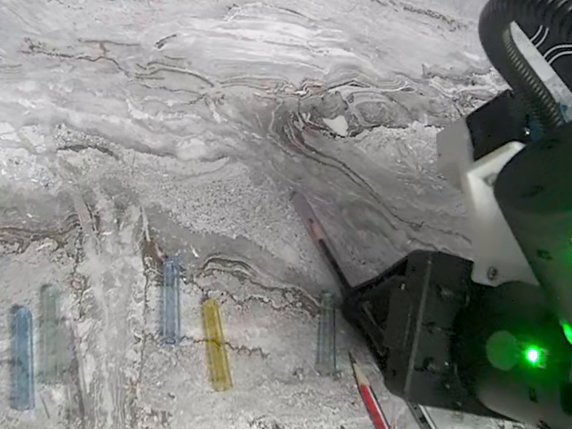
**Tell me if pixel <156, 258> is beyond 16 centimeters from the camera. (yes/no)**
yes

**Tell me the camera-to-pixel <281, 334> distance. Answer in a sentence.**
Pixel <281, 334> is at a depth of 35.9 centimeters.

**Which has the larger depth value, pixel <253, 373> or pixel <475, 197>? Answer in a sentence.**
Of pixel <253, 373> and pixel <475, 197>, the more distant from the viewpoint is pixel <253, 373>.

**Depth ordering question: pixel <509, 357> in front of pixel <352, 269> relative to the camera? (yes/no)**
yes

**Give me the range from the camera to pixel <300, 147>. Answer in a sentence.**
The estimated depth of pixel <300, 147> from the camera is 44.4 centimeters.

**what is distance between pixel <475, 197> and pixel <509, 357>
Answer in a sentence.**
The estimated distance from pixel <509, 357> to pixel <475, 197> is 6.8 centimeters.

